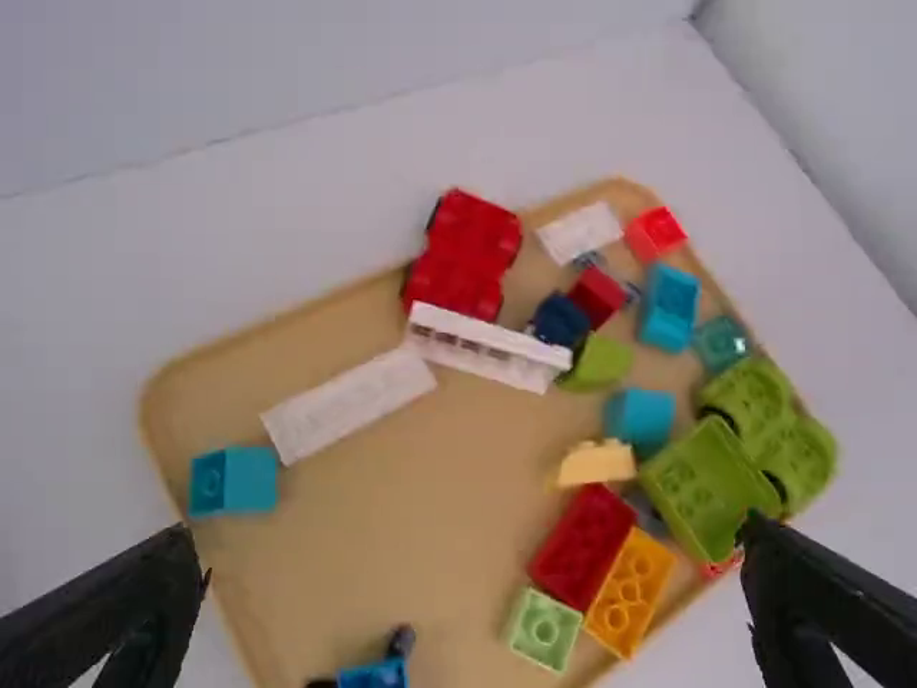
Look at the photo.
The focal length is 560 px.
Input: If a crop mistakenly cut the turquoise brick at [242, 483] out of the photo, which half was removed, left or right?
Output: Left
Input: With a dark bar growing down from the image's top, would the white fence at [489, 349] stay uncovered longer than the turquoise brick at [242, 483]?
Output: No
Input: Which direction, right or left, is a sideways-moving arm going if it passes over the turquoise brick at [242, 483] before the white fence at [489, 349]?
Output: Right
